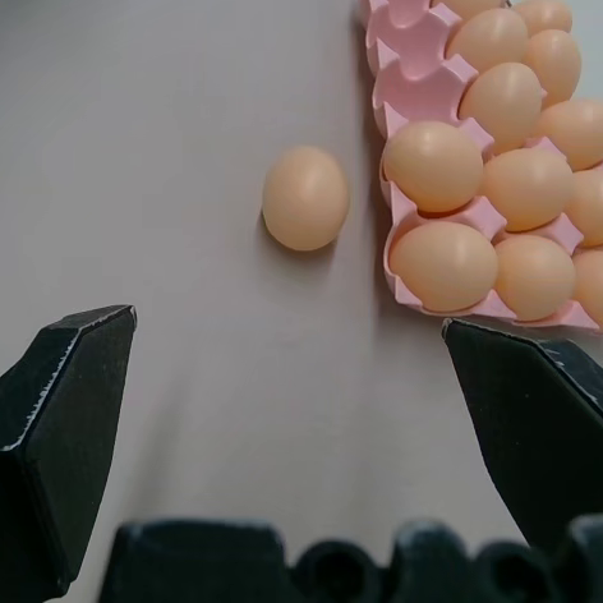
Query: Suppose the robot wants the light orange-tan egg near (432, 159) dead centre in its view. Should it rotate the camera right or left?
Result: right
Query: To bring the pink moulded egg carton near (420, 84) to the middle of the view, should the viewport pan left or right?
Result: right
